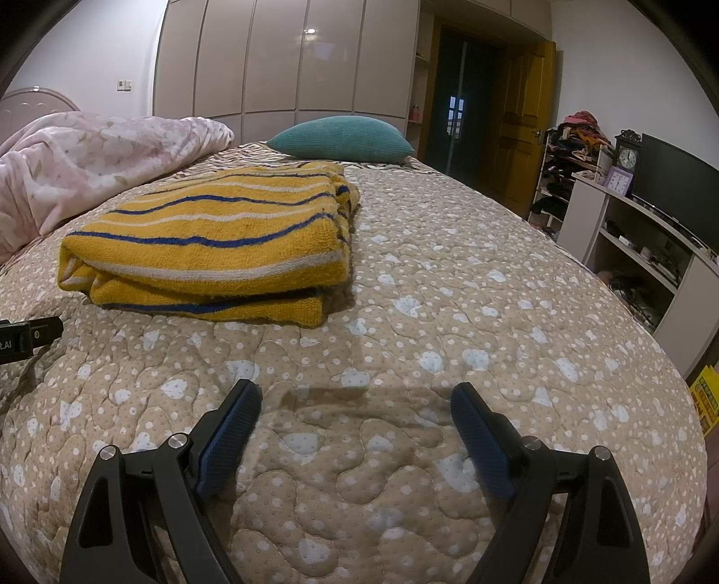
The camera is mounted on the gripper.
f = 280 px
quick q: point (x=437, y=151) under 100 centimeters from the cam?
Nope
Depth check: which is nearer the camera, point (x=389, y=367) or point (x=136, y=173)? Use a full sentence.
Between point (x=389, y=367) and point (x=136, y=173), the one that comes first in depth is point (x=389, y=367).
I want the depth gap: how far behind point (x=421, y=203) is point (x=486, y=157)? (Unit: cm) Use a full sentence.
From the viewpoint, point (x=486, y=157) is farther than point (x=421, y=203) by approximately 186 centimeters.
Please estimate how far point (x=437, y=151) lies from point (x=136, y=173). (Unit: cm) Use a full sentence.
A string stretched from point (x=437, y=151) to point (x=136, y=173) would measure 254 centimeters.
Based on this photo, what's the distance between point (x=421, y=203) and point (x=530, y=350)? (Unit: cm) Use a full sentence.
Between point (x=421, y=203) and point (x=530, y=350), the distance is 30 centimeters.
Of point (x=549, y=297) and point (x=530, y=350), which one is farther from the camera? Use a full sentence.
Between point (x=549, y=297) and point (x=530, y=350), the one that lies farther from the camera is point (x=549, y=297).
